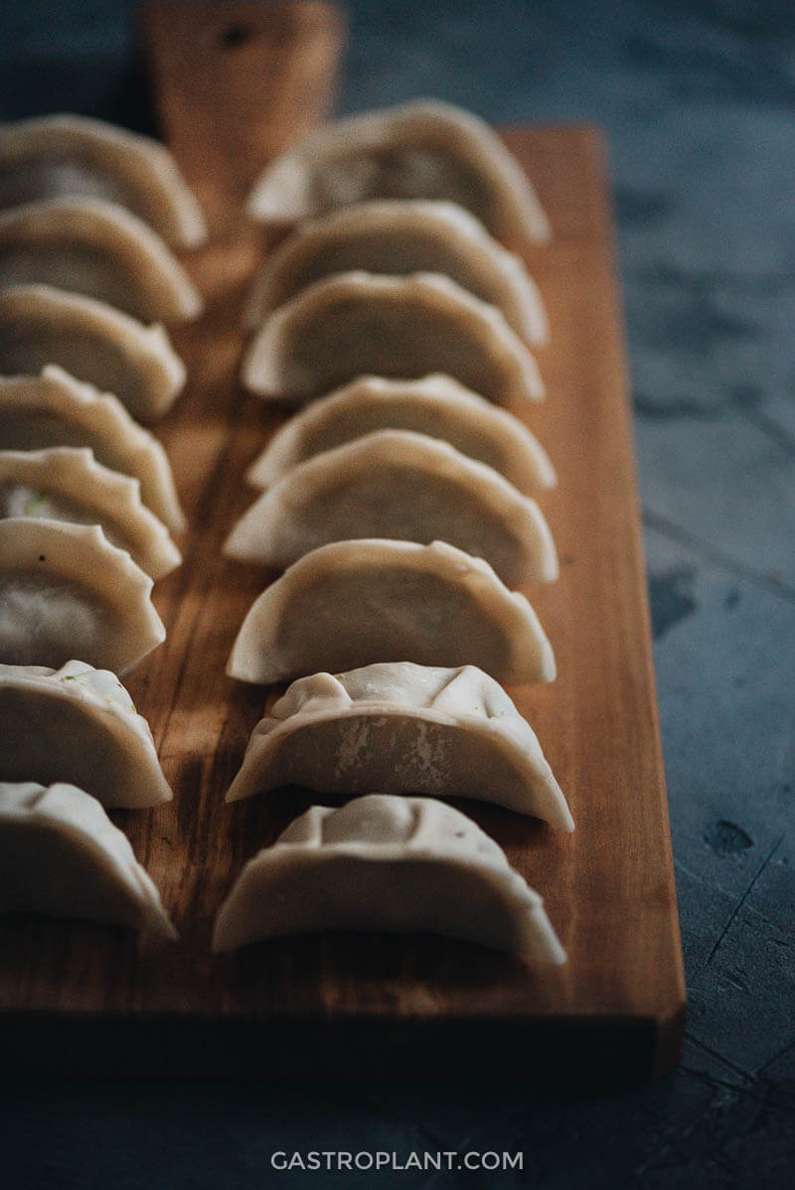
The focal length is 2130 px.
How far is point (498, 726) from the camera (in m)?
0.558
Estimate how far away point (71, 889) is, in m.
0.537
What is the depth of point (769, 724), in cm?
64.2
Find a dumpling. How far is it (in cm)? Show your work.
Location: (387, 879)
Endpoints: (241, 872), (540, 896)
Span in pixels = √((540 − 241)² + (896 − 872)²) = 300 px
Actual span ≈ 7.4 cm
Distance = focal length × actual span / span in pixels = 2130 × 7.4 / 300 = 52.5 cm
